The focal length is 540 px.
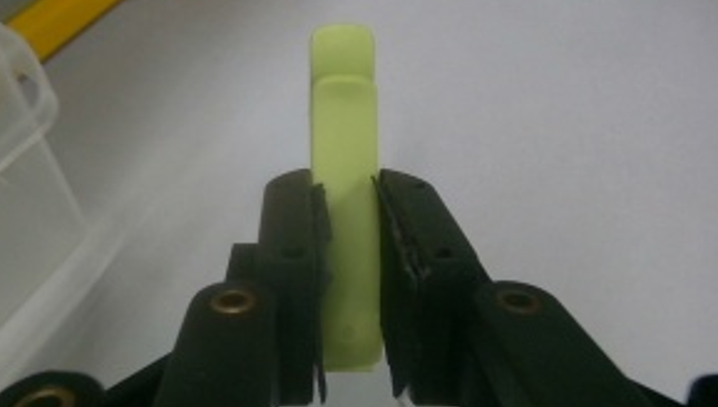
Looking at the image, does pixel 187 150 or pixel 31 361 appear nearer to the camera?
pixel 31 361

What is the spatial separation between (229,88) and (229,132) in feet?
0.073

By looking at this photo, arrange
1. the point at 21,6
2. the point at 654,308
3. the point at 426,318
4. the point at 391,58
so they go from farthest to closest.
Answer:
the point at 391,58
the point at 654,308
the point at 21,6
the point at 426,318

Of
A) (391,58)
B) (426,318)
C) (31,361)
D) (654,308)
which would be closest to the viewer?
(426,318)

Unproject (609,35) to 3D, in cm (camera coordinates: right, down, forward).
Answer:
(12.1, -8.2, 27.6)

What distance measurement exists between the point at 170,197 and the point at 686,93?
23.6 cm

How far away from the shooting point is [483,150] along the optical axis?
225 mm

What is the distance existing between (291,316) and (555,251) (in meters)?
0.157

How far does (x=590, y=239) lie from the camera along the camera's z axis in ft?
0.705

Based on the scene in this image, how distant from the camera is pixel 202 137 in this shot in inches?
7.93

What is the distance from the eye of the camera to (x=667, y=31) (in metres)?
0.285

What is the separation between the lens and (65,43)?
209 mm

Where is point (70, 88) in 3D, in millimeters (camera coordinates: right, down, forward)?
(-114, -46, 199)

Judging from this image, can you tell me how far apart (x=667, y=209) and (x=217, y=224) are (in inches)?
6.96

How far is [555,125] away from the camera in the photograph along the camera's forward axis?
0.788 ft

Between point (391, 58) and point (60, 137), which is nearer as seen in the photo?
point (60, 137)

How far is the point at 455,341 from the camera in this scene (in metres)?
0.073

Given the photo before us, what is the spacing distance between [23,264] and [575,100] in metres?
0.226

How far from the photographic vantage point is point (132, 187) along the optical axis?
0.609 ft

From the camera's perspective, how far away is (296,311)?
7.3 cm

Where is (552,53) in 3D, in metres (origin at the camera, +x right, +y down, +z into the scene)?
(0.090, -0.071, 0.262)

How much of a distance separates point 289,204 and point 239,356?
0.099 feet

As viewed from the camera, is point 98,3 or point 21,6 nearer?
point 21,6
